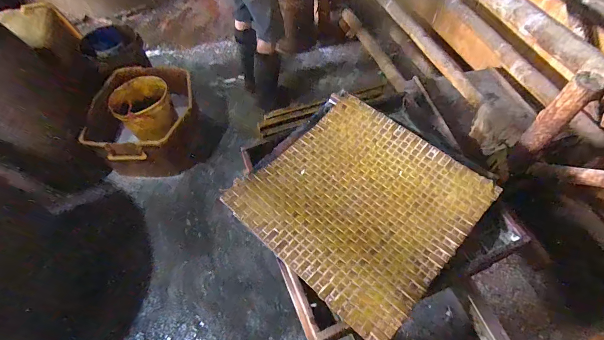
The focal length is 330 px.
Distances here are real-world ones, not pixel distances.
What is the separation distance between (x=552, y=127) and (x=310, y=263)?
75.1 centimetres

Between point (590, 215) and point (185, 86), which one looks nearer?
point (590, 215)

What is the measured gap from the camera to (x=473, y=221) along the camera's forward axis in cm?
76.9

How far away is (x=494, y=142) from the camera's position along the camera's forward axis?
1.16 metres

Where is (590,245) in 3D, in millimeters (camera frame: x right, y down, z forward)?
(1146, 302, 1254)

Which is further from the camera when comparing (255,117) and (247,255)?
(255,117)

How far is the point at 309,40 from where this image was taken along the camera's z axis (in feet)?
7.83

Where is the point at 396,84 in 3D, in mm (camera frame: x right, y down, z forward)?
(516, -463, 1787)

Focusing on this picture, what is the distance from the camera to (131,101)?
1641 millimetres

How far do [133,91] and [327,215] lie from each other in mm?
1313

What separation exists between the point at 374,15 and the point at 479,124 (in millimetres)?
1414

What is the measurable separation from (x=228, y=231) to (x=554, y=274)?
1.42 m

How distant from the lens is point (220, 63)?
7.853 ft

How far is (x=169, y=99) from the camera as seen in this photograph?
1.74 meters

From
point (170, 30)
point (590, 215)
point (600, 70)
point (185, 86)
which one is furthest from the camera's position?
point (170, 30)

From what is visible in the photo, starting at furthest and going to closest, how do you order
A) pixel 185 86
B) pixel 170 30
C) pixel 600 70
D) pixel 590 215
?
pixel 170 30, pixel 185 86, pixel 590 215, pixel 600 70

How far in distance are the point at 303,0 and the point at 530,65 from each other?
1452 mm

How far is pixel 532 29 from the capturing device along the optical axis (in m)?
0.93

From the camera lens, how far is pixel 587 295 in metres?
1.25

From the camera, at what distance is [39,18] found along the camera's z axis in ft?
6.46

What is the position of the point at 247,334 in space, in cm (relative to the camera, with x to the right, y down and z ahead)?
(-21.9, 66.7, 129.2)

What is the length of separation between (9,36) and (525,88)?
7.775ft

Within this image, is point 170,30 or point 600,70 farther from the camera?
point 170,30
